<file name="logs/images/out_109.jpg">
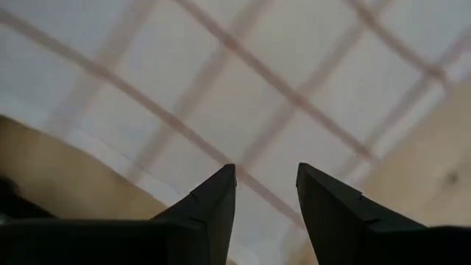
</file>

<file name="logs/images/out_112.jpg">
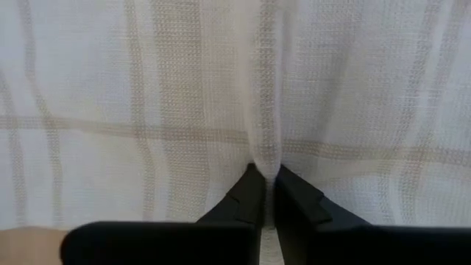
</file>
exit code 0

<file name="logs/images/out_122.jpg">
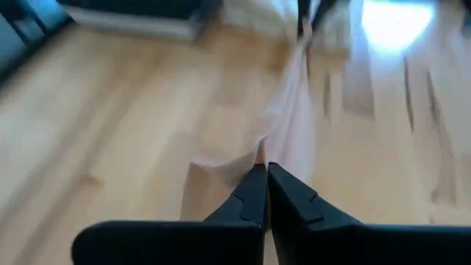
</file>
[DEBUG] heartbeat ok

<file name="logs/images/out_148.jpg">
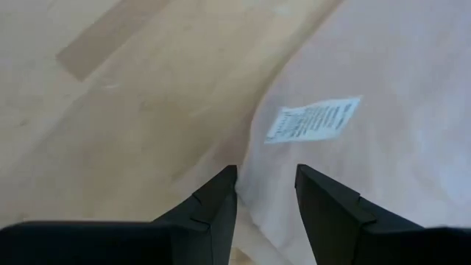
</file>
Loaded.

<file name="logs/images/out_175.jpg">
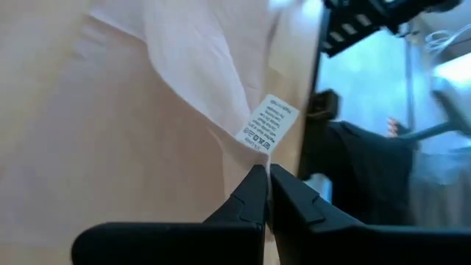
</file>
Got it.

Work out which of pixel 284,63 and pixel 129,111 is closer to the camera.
Pixel 129,111
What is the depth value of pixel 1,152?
0.200 metres
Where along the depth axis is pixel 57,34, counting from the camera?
0.243 metres
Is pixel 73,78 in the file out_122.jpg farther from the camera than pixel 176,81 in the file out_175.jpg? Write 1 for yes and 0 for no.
1
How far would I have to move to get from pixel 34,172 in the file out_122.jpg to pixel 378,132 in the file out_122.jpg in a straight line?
0.431 metres
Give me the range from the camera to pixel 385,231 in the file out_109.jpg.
0.049 metres
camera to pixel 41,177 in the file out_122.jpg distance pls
0.278 metres
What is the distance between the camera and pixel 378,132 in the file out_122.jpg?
0.310 metres
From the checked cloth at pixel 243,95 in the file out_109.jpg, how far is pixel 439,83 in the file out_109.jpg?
0.136 metres
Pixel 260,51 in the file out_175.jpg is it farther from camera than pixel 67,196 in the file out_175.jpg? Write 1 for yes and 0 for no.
1
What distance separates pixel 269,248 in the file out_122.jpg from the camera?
0.234 metres
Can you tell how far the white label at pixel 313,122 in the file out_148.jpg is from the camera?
0.139 metres
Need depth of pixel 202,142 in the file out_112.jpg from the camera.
0.102 metres
